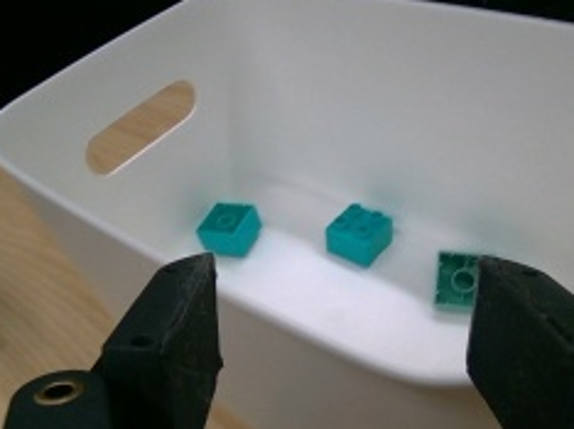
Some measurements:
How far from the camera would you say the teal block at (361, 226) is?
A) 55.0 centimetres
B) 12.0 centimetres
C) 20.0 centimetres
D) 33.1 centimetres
D
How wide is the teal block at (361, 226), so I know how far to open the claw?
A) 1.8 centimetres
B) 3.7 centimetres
B
